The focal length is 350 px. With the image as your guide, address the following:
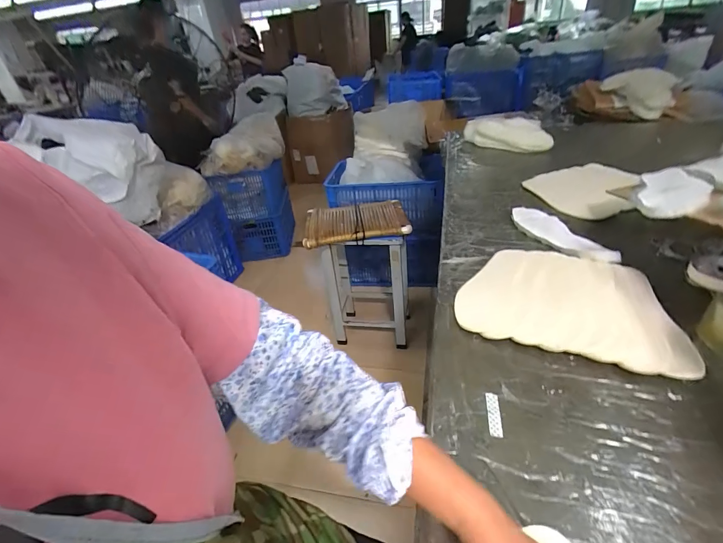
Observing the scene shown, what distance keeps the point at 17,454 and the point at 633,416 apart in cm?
53.2

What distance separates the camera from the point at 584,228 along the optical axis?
79.1 cm

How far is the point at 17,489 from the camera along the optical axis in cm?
13.0

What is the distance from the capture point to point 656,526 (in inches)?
12.50

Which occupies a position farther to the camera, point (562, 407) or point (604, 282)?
point (604, 282)

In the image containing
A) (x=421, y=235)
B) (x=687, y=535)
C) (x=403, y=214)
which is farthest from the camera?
(x=421, y=235)

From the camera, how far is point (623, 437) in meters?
0.384

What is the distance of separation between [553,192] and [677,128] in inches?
30.05

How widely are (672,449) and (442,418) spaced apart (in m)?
0.242

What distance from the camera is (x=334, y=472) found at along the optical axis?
3.633 ft

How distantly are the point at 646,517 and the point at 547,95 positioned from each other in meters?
1.667

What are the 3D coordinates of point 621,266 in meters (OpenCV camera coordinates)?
(0.457, -0.009, 0.609)

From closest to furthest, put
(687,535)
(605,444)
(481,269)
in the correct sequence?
(687,535) < (605,444) < (481,269)

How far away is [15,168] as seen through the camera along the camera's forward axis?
0.550 ft

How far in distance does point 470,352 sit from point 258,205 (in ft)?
5.814

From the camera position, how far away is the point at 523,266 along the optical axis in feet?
1.989

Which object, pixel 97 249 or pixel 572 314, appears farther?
pixel 572 314

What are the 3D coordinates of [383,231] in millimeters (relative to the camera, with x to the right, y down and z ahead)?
(81, -142, 1238)

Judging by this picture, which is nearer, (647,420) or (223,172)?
(647,420)

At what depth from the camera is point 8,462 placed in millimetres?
129

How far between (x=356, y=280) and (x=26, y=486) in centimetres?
179.9

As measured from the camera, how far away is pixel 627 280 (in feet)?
1.854

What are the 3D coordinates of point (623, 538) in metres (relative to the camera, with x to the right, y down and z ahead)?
(0.236, 0.240, 0.311)
